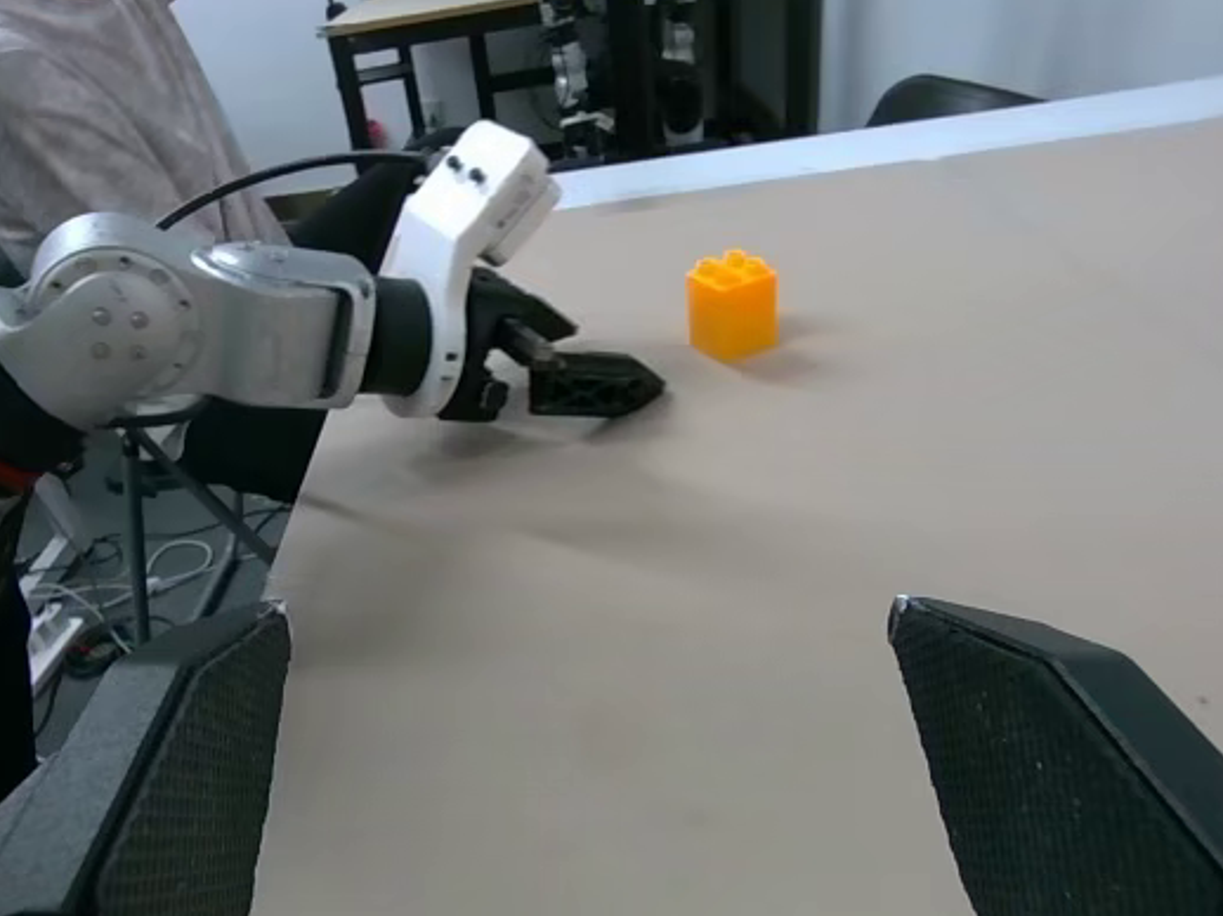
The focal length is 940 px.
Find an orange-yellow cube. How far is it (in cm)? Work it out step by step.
Location: (733, 291)
Endpoints: (731, 251), (731, 360)
Size in the image = 360 - 251 = 109 px
True size ≈ 5.9 cm
Distance from the camera = focal length · true size / size in the image = 940 · 5.9 / 109 = 50.9 cm
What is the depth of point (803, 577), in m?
0.334
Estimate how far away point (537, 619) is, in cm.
34.5
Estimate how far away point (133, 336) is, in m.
0.332
